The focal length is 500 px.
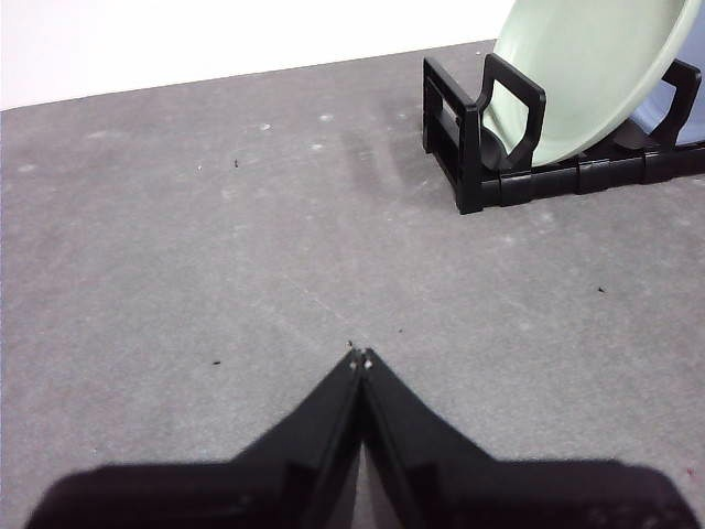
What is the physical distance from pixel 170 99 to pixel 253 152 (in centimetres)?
22.0

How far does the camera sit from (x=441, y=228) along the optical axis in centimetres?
34.7

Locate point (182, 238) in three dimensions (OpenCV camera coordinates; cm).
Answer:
(-13.0, -1.9, 36.5)

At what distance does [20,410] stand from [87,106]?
0.493 metres

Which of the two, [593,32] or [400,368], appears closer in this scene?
[400,368]

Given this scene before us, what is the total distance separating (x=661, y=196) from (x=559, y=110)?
9.5 cm

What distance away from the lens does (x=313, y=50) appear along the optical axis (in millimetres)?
678

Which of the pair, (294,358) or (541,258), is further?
(541,258)

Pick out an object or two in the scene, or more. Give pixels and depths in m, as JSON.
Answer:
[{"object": "green plate", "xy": [584, 77], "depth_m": 0.362}]

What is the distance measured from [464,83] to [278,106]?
0.215 m

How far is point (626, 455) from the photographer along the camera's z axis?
8.10 inches

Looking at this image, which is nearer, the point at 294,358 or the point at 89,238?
the point at 294,358

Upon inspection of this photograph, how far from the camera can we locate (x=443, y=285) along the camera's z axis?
299 mm

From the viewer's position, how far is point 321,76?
2.090ft

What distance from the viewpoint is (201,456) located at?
224 mm

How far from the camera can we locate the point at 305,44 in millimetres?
673

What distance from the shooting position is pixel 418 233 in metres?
0.346

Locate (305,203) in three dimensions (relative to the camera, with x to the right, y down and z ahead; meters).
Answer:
(-0.043, -0.049, 0.391)
